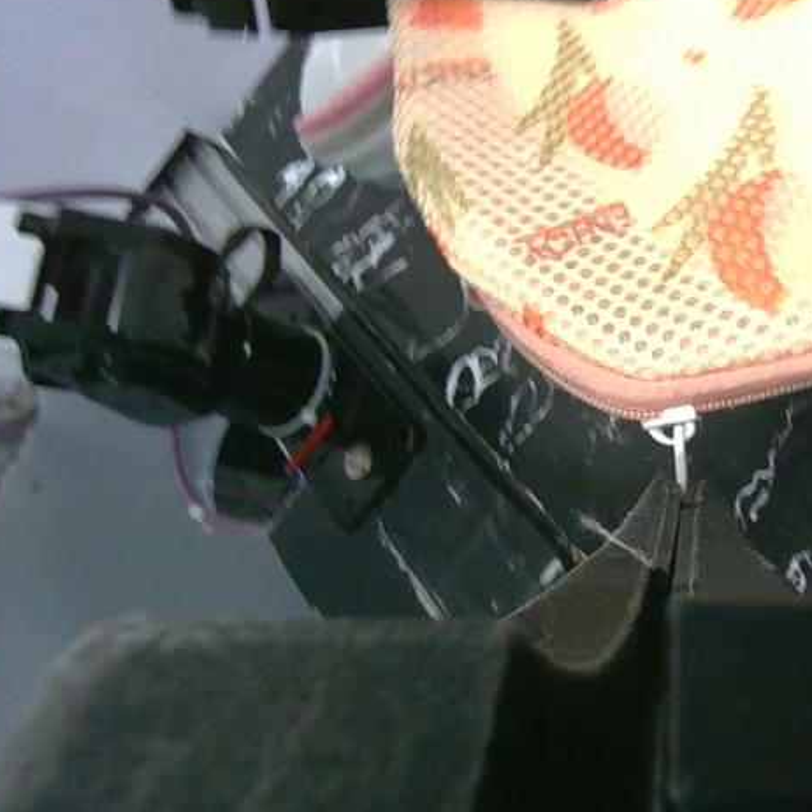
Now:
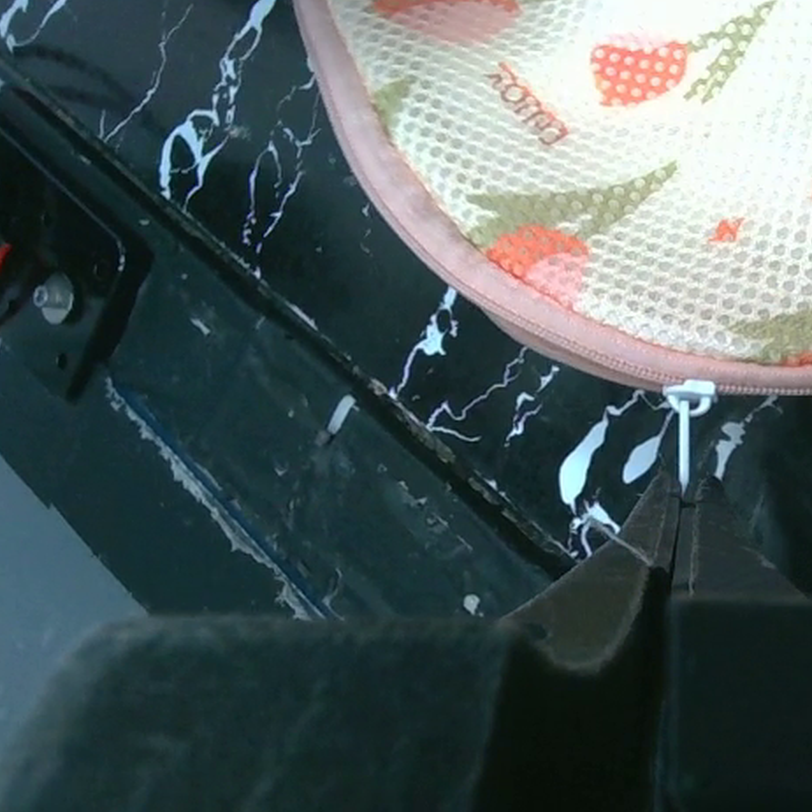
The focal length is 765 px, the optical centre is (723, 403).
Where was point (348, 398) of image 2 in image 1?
[556, 560]
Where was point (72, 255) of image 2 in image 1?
[374, 432]
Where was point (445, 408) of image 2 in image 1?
hidden
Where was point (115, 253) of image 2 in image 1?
[405, 436]
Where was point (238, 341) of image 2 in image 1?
[480, 508]
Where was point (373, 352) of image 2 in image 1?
[582, 532]
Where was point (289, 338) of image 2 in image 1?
[519, 512]
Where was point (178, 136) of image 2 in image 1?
[466, 365]
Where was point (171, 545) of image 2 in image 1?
hidden
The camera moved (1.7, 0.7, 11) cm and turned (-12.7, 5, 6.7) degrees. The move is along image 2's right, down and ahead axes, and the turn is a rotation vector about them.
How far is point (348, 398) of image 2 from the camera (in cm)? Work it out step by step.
In image 1: (556, 560)
Lens distortion: small
With the camera's turn undone = (556, 560) rotated by (12.7, -5, -6.7) degrees = (499, 412)
Shift in x = 499 − 348 = 151 px
Pixels from centre = 499 − 723 = -224 px
Depth = (focal length × move right − pixels from centre × move ahead) ÷ shift = (765 × 1.7 − (-224) × 11) ÷ 151 = (1300.5 − (-2464)) ÷ 151 = 3764.5 ÷ 151 = 24.9 cm
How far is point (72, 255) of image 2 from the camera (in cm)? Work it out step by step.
In image 1: (374, 432)
Lens distortion: too large to triangulate
Depth by eye ≈ 28.9 cm
